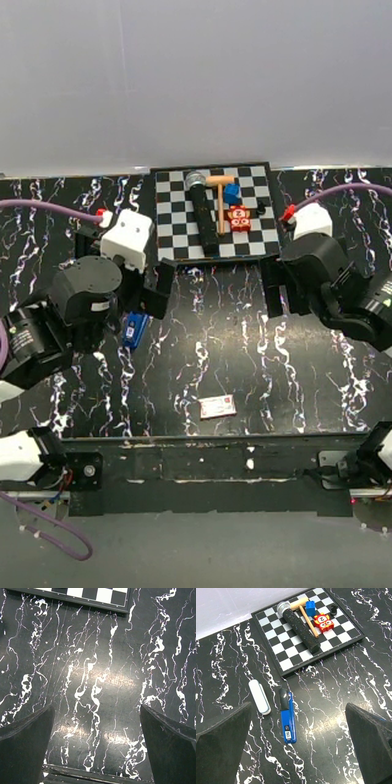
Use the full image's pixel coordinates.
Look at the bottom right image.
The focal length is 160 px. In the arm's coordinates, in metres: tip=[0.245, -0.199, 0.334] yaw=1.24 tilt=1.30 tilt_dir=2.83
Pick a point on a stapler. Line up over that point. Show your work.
Stapler: pixel (286, 718)
Spot straight below the gripper: (309, 741)
Offset right in the image: about -0.057 m
Offset up in the image: about 0.053 m
Image right, in the arm's axes = (cos(yaw), sin(yaw)) = (cos(1.24), sin(1.24)) = (0.325, 0.946)
Image up, in the arm's axes = (-sin(yaw), cos(yaw)) = (-0.946, 0.325)
Move = offset right * image right + offset up * image up = -0.057 * (0.325, 0.946) + 0.053 * (-0.946, 0.325) = (-0.069, -0.037) m
Target = tip + move = (0.245, -0.199) + (-0.069, -0.037) = (0.176, -0.236) m
Distance to move = sqrt((-0.069)^2 + (-0.037)^2) = 0.078 m
Lined up already (within 0.02 m)? 0.078 >= 0.02, so no
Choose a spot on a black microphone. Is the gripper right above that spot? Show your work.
Black microphone: pixel (300, 627)
Spot straight below the gripper: (309, 741)
Offset right in the image: about -0.023 m
Offset up in the image: about 0.350 m
Image right, in the arm's axes = (cos(yaw), sin(yaw)) = (cos(1.24), sin(1.24)) = (0.325, 0.946)
Image up, in the arm's axes = (-sin(yaw), cos(yaw)) = (-0.946, 0.325)
Move = offset right * image right + offset up * image up = -0.023 * (0.325, 0.946) + 0.350 * (-0.946, 0.325) = (-0.339, 0.092) m
Target = tip + move = (0.245, -0.199) + (-0.339, 0.092) = (-0.094, -0.107) m
Distance to move = sqrt((-0.339)^2 + 0.092^2) = 0.351 m
Lined up (within 0.02 m)? 0.351 >= 0.02, so no
